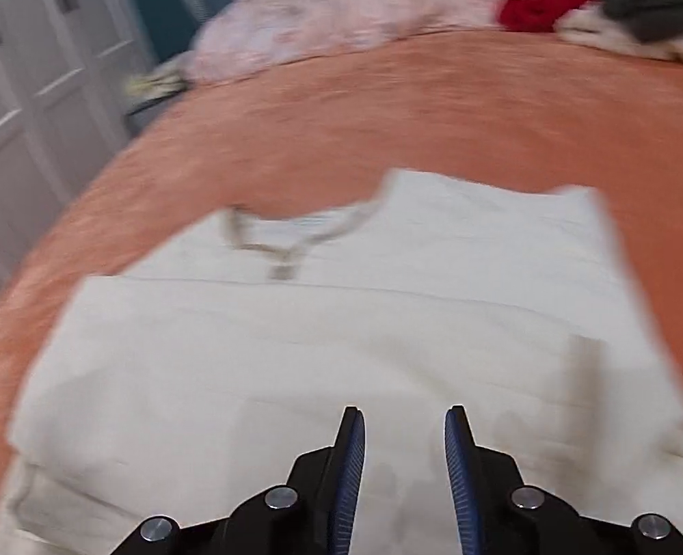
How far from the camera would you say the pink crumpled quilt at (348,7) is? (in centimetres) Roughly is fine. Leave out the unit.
104
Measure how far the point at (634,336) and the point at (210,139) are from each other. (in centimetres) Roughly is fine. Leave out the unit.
77
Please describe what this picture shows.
The picture shows a partly folded white garment lying on an orange bed-like surface in front of two black gripper fingers, with a pale pink crumpled fabric and other cloth items in the background.
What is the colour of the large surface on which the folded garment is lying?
Reddish orange
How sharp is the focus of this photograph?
The photograph is somewhat blurry, particularly in the background, while the gripper fingers appear fairly sharp.
